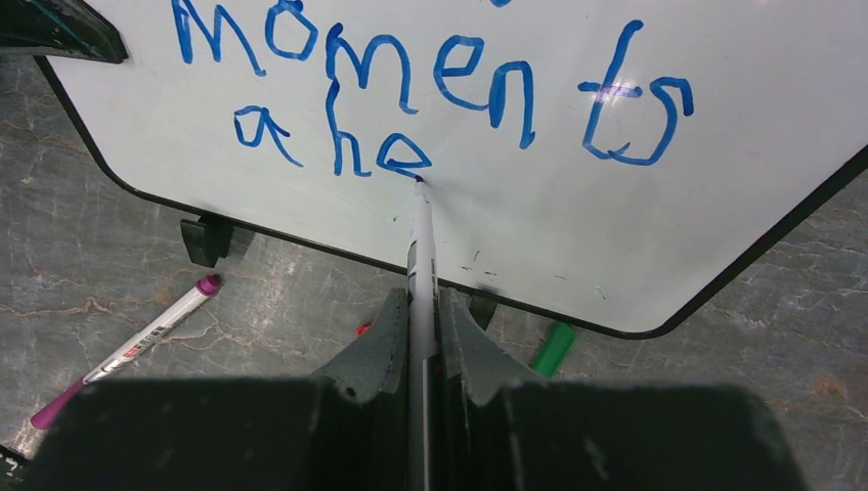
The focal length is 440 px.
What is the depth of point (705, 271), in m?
0.179
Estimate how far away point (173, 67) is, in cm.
16.8
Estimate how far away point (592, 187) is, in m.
0.163
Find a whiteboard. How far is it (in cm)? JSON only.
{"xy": [619, 130], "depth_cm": 14.3}
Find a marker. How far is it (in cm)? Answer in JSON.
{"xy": [206, 286], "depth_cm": 25.2}
